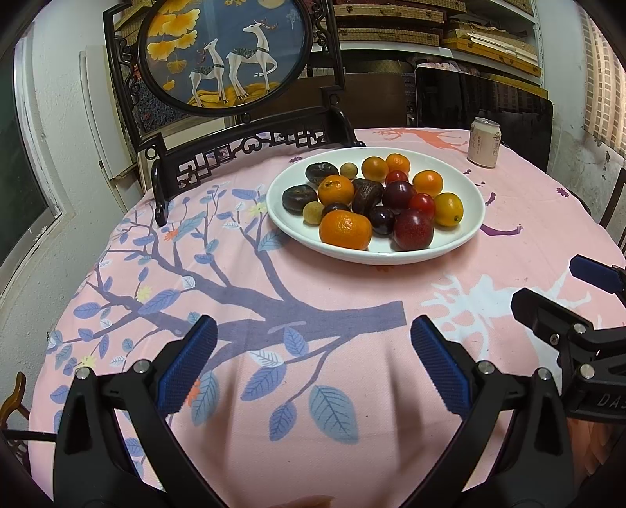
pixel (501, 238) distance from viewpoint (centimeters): 22
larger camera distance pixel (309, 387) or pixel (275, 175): pixel (275, 175)
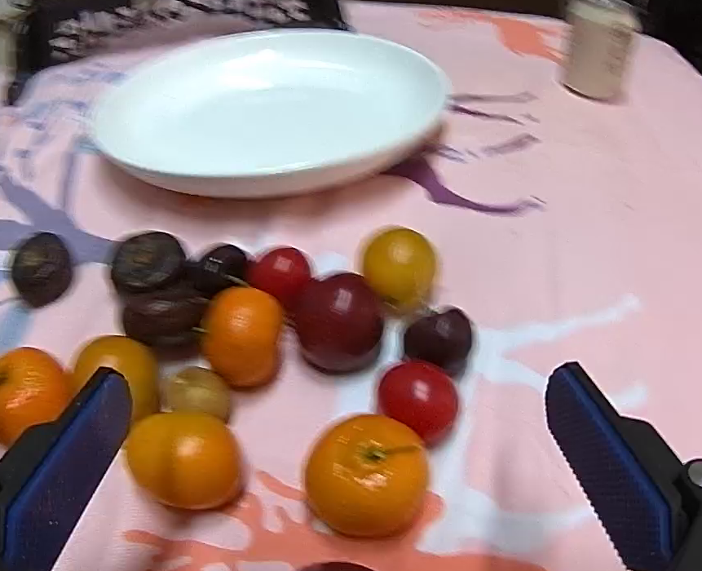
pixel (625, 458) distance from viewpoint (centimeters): 8
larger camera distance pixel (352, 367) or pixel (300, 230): pixel (300, 230)
